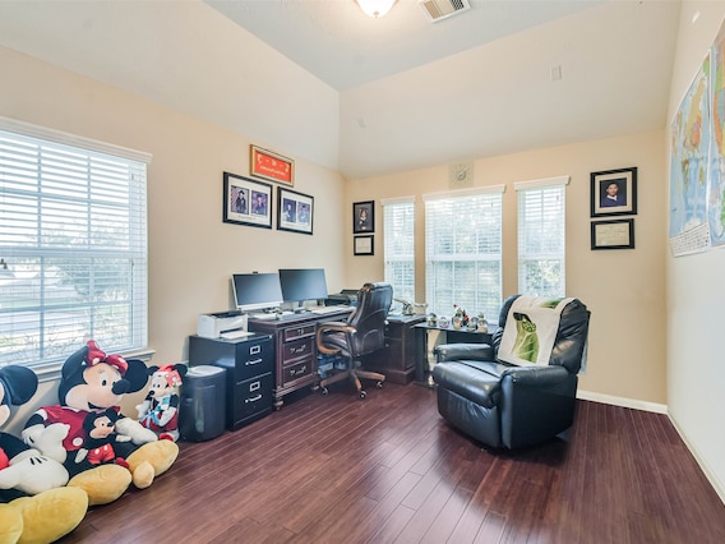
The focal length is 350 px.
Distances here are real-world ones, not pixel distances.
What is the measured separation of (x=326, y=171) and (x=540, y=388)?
11.6 feet

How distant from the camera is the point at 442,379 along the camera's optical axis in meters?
2.80

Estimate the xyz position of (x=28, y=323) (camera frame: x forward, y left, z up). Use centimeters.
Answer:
(224, 207, -32)

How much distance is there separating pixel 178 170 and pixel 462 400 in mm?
2982

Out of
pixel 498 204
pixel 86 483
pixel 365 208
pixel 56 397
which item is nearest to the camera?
pixel 86 483

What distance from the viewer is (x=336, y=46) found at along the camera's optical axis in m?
3.03

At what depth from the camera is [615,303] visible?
10.9 ft

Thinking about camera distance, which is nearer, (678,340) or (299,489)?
(299,489)

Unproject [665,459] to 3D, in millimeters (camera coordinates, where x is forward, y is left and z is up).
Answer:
(2322, -2040, -1256)

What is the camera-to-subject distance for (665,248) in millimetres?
3082

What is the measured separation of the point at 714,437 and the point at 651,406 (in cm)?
128

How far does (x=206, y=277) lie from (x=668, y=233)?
4.12 meters

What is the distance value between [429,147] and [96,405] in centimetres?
383

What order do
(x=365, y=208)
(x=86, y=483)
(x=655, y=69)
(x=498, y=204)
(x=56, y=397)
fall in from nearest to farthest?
(x=86, y=483) < (x=56, y=397) < (x=655, y=69) < (x=498, y=204) < (x=365, y=208)

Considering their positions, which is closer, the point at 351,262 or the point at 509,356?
the point at 509,356

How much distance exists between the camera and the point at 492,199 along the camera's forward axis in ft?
13.0

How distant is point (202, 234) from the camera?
126 inches

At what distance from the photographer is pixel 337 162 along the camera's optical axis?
15.5 ft

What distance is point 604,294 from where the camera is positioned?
3.37 metres

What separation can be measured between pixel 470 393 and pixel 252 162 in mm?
2975

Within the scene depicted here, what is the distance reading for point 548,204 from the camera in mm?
3642

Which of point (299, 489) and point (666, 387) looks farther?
point (666, 387)

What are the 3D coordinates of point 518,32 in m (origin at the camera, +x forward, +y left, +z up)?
(2.82, -1.27, 1.94)
